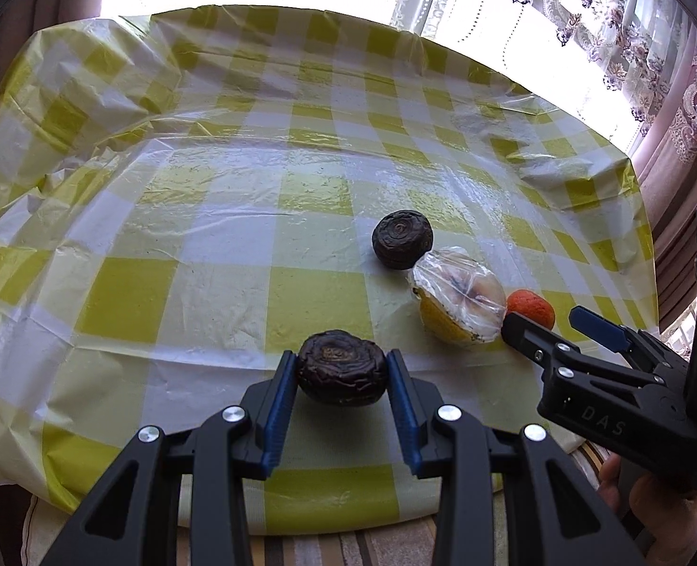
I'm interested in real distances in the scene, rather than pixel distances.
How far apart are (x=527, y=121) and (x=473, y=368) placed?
1.816ft

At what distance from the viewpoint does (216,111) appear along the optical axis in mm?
308

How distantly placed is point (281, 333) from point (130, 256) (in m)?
0.112

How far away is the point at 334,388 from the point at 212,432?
5.0cm

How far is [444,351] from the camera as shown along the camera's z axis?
159mm

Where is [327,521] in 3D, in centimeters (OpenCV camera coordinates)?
(-0.8, 9.8, 9.1)

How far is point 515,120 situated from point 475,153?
169mm

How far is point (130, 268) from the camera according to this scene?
141 millimetres

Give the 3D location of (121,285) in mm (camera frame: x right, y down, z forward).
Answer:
(-132, 1, 133)

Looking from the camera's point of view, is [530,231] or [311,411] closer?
[311,411]

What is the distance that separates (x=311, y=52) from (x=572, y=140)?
0.505 meters

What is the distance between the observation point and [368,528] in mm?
93

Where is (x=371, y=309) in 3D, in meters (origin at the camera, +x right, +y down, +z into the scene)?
(0.013, 0.015, 0.166)

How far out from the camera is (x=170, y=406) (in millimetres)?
104

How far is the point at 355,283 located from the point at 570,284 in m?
0.245

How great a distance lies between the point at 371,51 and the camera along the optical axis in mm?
417

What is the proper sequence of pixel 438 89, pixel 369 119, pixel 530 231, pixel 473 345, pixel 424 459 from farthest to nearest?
pixel 438 89 > pixel 369 119 > pixel 530 231 > pixel 473 345 > pixel 424 459

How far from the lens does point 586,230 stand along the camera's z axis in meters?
0.358

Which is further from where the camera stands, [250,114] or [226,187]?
[250,114]

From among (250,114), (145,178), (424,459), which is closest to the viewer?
(424,459)

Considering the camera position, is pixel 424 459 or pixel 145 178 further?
pixel 145 178

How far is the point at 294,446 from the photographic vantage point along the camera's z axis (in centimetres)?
11.0

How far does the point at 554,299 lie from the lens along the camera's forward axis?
22.2 centimetres
